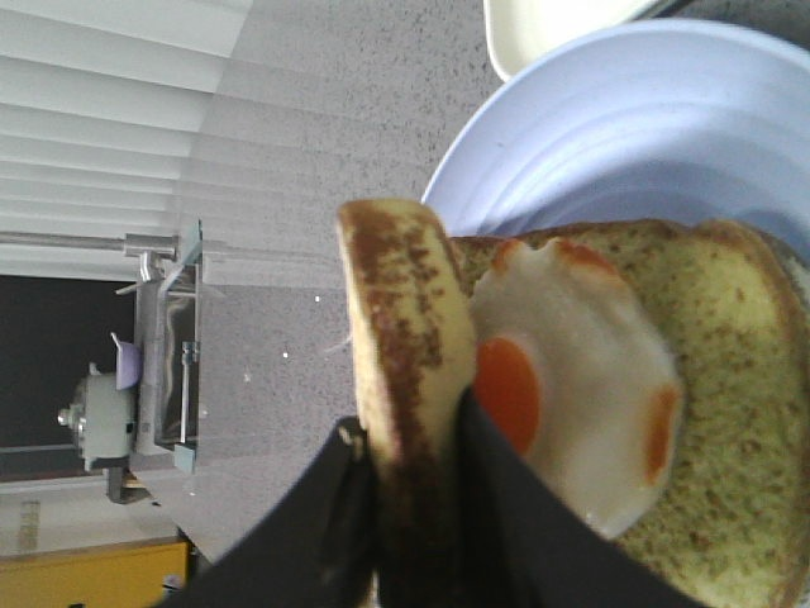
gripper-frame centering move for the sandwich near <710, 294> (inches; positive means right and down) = 2.6, -0.8
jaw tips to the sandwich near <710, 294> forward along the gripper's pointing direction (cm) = 3.3
